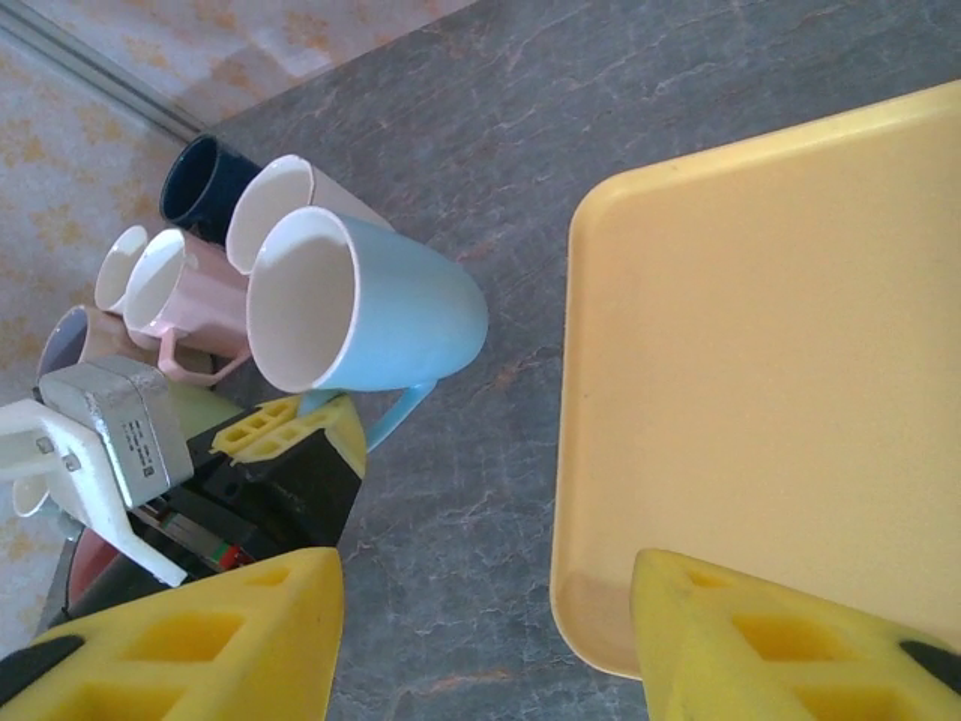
[request] Would the pink ghost mug near (185, 296) remain out ahead of the end effector after it moves 200 mm forward? Yes or no?
[reply] Yes
[request] Measure the sideways offset of the yellow tray near (762, 409) from the jaws.
[reply] Right 130 mm
[request] Should the end effector go left or right so it's aligned with the pale blue cup near (355, 308)?
[reply] Left
